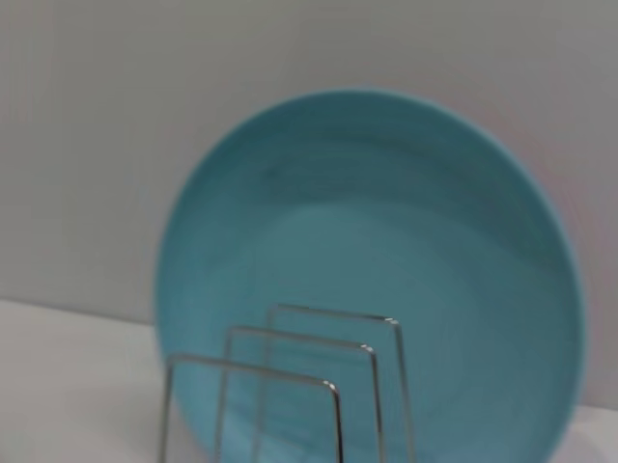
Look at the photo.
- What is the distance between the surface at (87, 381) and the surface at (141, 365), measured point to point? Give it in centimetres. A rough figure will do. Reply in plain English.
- Measured in 3D, the distance from the surface at (87, 381) to the surface at (141, 365) is 5 centimetres.
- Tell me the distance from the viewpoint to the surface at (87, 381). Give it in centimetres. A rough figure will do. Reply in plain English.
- The distance between the camera and the surface at (87, 381) comes out to 56 centimetres.
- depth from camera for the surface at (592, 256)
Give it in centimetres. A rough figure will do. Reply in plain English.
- Along the camera's viewing axis, the surface at (592, 256) is 44 centimetres out.
